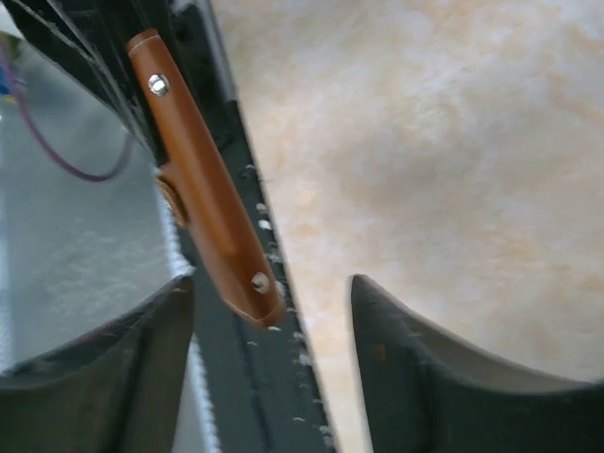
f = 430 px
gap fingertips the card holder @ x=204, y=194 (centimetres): 3.8
